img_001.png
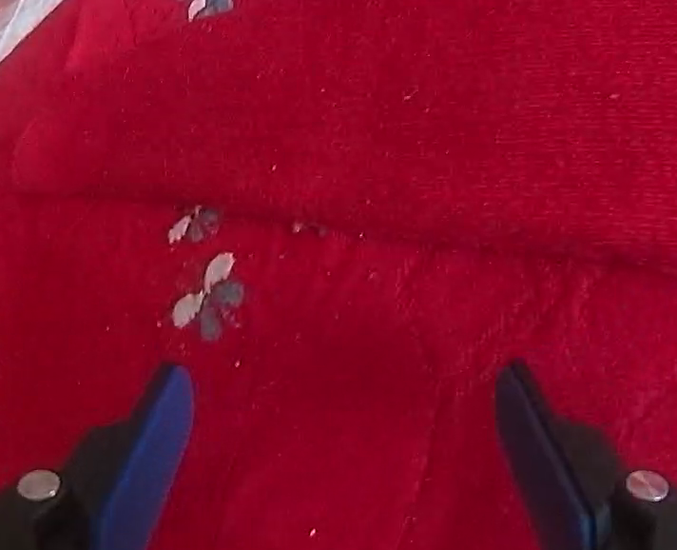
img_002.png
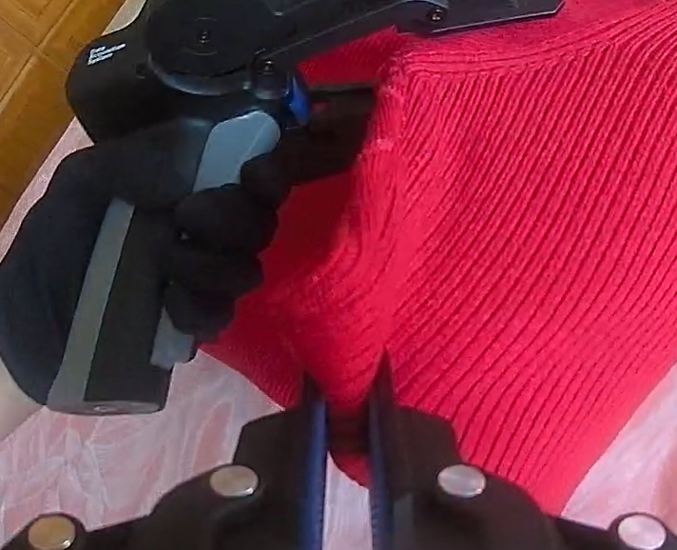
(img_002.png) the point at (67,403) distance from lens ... 162 millimeters
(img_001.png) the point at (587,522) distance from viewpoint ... 72 millimeters
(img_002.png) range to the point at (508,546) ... 69 millimeters
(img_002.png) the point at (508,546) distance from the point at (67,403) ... 140 millimeters
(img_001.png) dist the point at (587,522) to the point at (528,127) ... 110 millimeters
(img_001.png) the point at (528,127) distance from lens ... 150 millimeters
